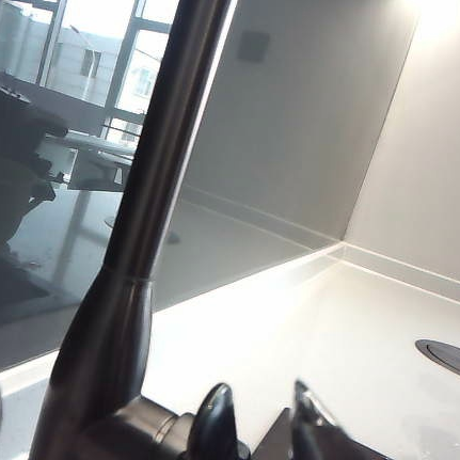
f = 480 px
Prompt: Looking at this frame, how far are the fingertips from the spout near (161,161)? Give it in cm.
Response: 12.4cm.

